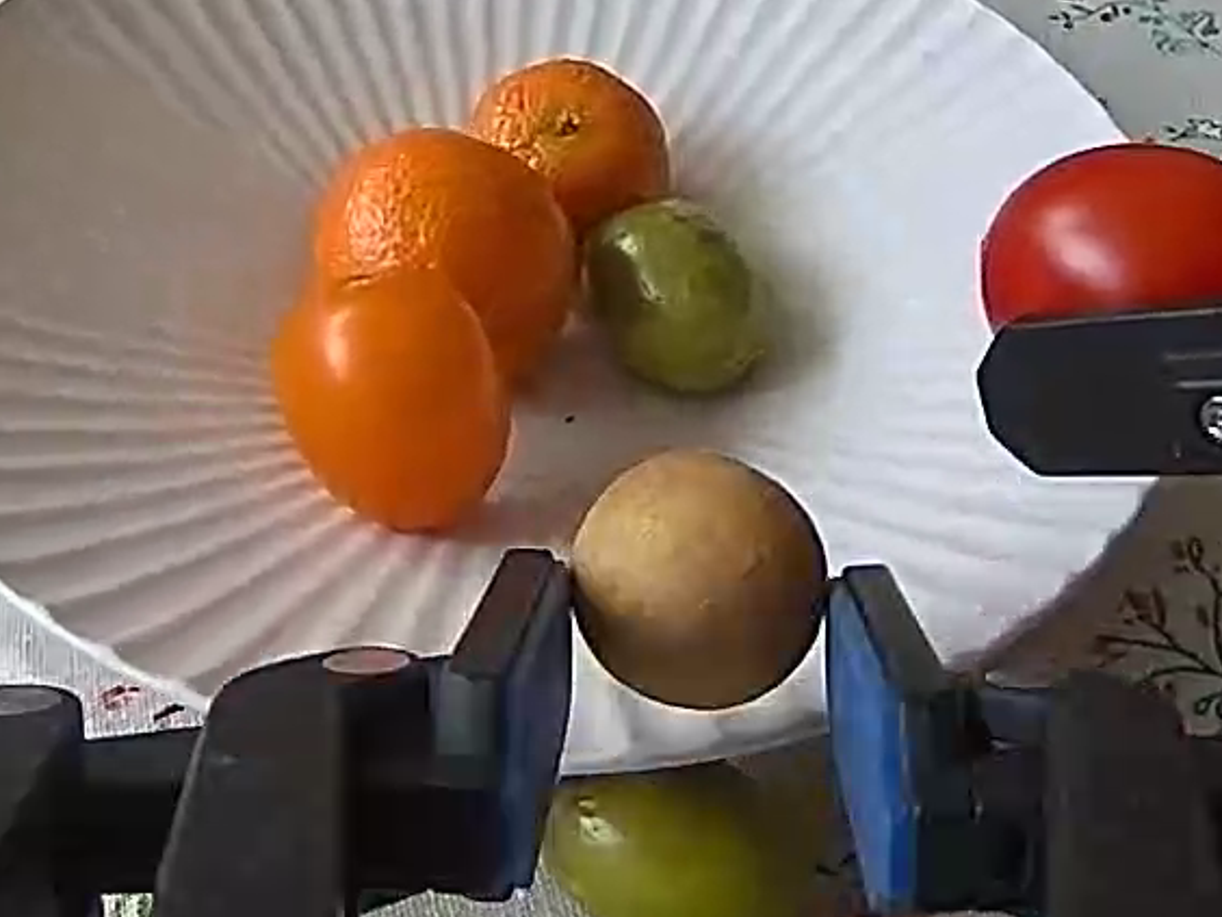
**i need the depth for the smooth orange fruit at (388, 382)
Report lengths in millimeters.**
about 217mm

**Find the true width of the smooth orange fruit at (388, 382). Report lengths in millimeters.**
about 31mm

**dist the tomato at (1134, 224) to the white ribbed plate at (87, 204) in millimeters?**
about 170mm

